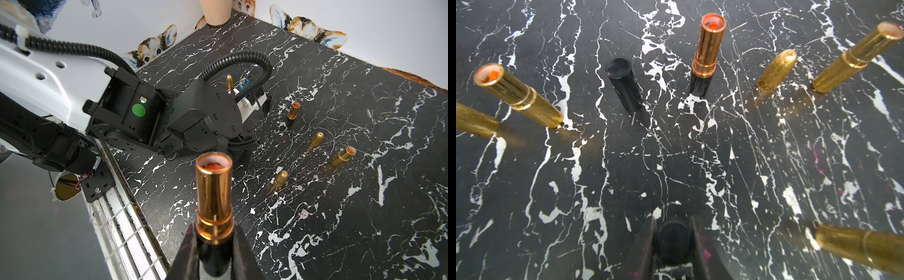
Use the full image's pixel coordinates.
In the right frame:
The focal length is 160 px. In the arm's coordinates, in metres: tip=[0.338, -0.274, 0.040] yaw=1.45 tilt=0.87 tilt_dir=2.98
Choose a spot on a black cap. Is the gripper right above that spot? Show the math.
Black cap: pixel (674, 238)
Spot straight below the gripper: (673, 221)
Gap right in the image ≈ -0.002 m
Gap up in the image ≈ -0.003 m
Image right, in the arm's axes = (cos(yaw), sin(yaw)) = (cos(1.45), sin(1.45)) = (0.121, 0.993)
Image up, in the arm's axes = (-sin(yaw), cos(yaw)) = (-0.993, 0.121)
Move = gap right × image right + gap up × image up = -0.002 × (0.121, 0.993) + (-0.003) × (-0.993, 0.121) = (0.003, -0.002) m
New position = tip + move = (0.338, -0.274) + (0.003, -0.002) = (0.341, -0.276) m
Length of the move = √(0.003² + (-0.002)²) = 0.004 m
Lined up (within 0.02 m)? 0.004 < 0.02, so yes
